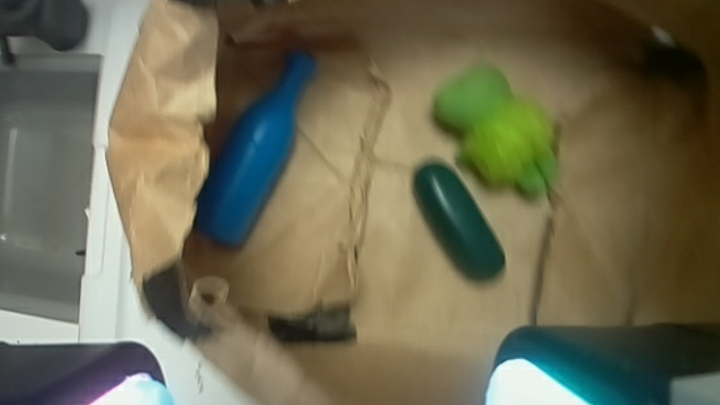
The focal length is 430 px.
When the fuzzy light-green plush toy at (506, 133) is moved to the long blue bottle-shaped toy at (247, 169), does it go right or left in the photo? left
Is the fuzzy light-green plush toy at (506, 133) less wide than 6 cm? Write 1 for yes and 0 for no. 1
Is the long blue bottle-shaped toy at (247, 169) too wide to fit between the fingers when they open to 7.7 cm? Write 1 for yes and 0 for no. 0
